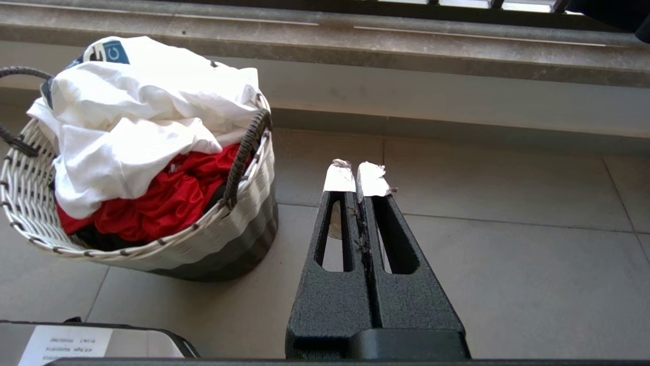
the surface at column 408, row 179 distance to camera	867 mm
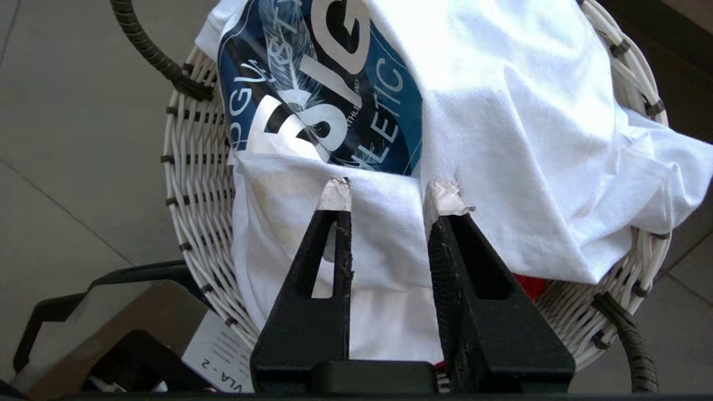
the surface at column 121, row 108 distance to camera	731 mm
